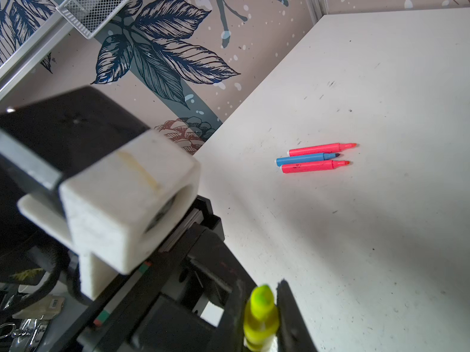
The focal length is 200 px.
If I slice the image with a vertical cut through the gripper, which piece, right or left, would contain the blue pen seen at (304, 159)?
right
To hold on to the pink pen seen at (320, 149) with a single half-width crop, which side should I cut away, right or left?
left
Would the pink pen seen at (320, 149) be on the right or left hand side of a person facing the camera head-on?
left
